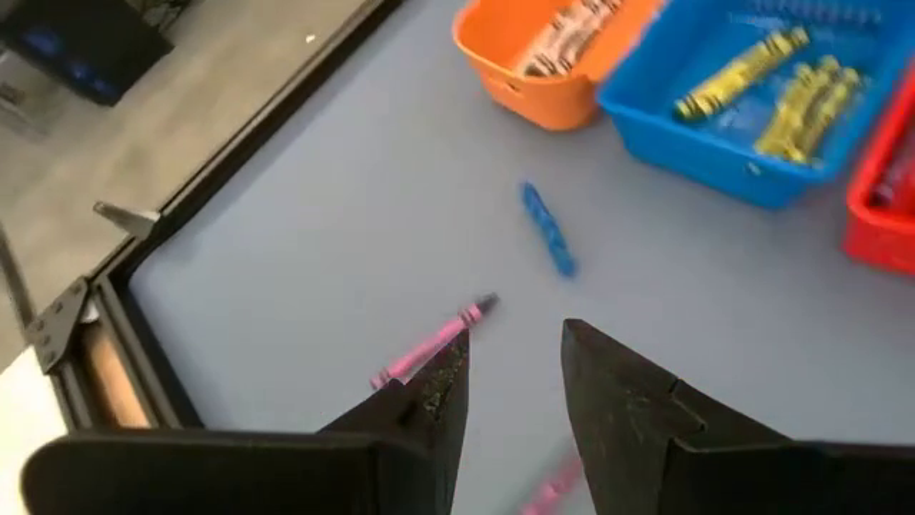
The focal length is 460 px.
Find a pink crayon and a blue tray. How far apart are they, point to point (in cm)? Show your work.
Pink crayon: pixel (472, 315), depth ≈ 27.9 cm
Blue tray: pixel (704, 30), depth ≈ 29.6 cm
Offset across the image ≈ 23.6 cm
Depth offset = 29.6 - 27.9 = 1.7 cm
Distance = √(offset across the image² + depth offset²) = √(23.6² + 1.7²) = 23.7 cm
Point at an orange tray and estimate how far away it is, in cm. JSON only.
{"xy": [496, 23], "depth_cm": 32.5}
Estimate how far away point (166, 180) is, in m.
1.91
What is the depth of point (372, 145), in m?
0.37
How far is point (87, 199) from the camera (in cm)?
206.2
